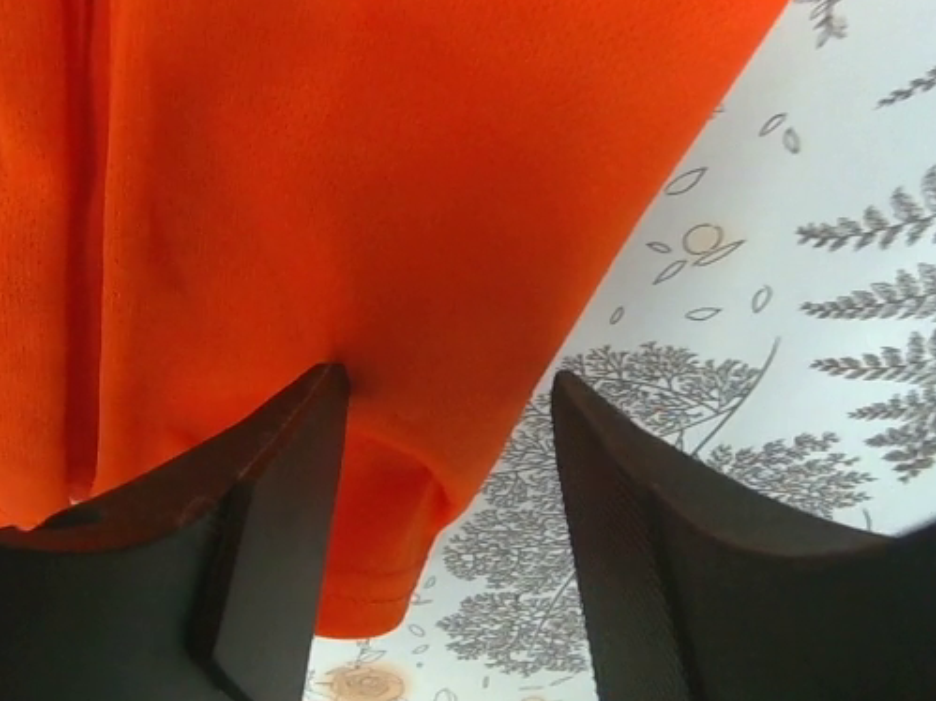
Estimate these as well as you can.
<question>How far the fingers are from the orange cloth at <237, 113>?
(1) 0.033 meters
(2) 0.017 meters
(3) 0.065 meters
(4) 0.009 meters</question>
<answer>3</answer>
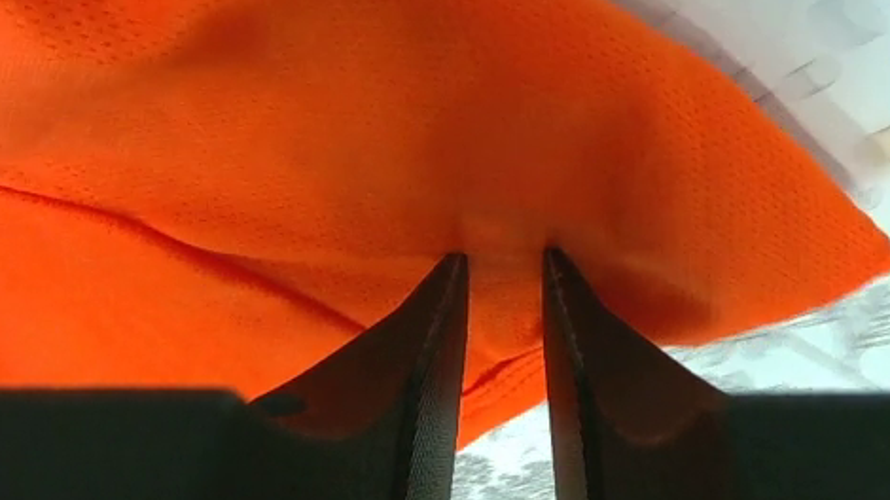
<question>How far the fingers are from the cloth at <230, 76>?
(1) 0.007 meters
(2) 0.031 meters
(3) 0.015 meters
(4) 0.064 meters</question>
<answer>4</answer>
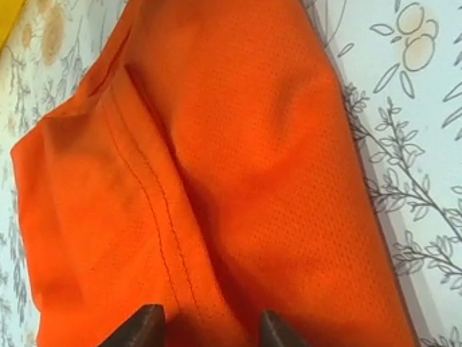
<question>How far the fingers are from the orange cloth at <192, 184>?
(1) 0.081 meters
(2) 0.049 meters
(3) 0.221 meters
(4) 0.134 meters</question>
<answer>2</answer>
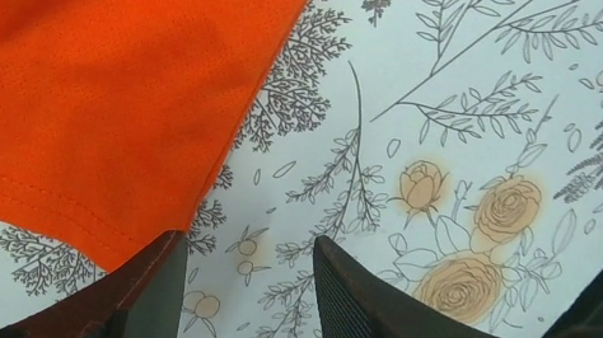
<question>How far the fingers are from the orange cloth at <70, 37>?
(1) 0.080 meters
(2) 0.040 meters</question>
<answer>1</answer>
